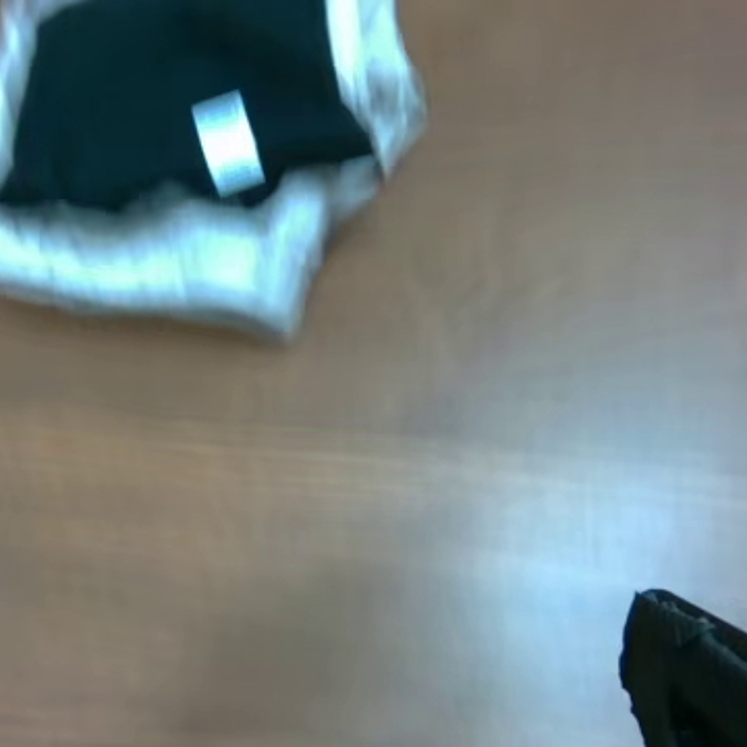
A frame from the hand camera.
<question>Project the fingertip-to-black T-shirt near (140,94) vector onto the approach axis: how long is it?</question>
<answer>~12.0 in</answer>
<question>The black T-shirt near (140,94) is the target. How far do I shift sideways and vertically to align?</question>
<answer>left: 3.4 in and up: 2.0 in</answer>
